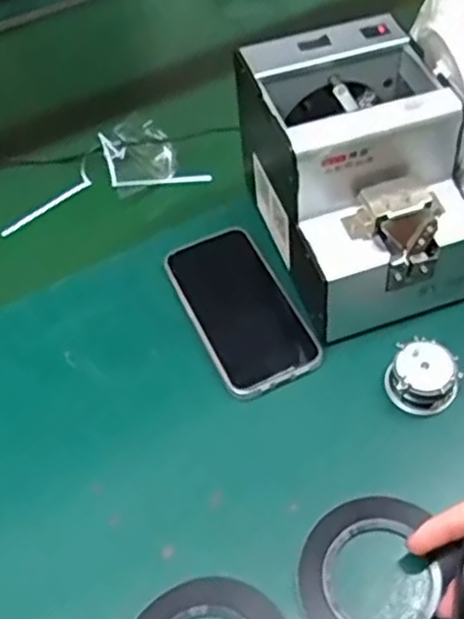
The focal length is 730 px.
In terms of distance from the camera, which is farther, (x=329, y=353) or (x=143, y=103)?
(x=143, y=103)

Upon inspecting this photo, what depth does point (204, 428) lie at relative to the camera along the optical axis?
51.1 centimetres

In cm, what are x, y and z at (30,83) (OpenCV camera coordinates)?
(-26.7, -30.2, 100.7)

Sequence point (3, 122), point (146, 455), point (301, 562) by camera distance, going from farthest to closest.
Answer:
point (3, 122) → point (146, 455) → point (301, 562)

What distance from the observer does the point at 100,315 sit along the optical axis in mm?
579

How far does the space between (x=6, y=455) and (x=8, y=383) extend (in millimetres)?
57

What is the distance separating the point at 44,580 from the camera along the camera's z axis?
1.536ft

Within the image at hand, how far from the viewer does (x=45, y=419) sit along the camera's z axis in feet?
1.753

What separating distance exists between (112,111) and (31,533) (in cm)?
71.5

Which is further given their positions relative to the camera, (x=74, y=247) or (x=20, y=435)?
(x=74, y=247)

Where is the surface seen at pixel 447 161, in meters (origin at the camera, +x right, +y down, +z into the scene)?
(0.158, -0.108, 0.523)

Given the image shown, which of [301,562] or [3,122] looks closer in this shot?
[301,562]

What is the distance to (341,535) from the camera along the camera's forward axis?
0.460 m

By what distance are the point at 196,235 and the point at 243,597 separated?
0.970ft

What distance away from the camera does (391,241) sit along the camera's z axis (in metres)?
0.488

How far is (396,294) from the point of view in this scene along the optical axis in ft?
1.704

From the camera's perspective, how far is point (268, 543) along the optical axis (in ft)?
1.509

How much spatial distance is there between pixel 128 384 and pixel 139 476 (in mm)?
70

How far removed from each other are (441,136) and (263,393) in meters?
0.222

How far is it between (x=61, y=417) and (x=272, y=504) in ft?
0.540

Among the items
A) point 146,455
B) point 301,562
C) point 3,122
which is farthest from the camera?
point 3,122

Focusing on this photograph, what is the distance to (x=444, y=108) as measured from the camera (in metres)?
0.481

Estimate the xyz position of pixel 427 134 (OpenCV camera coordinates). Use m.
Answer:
(0.140, -0.125, 0.513)
